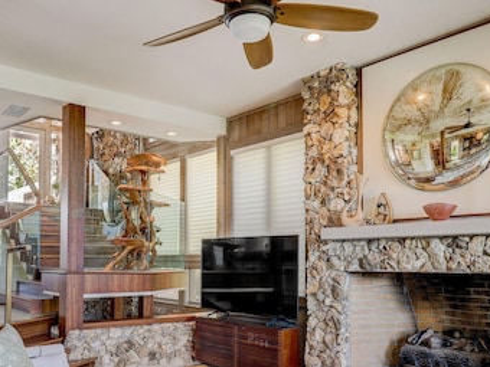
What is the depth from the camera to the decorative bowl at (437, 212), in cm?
381.1
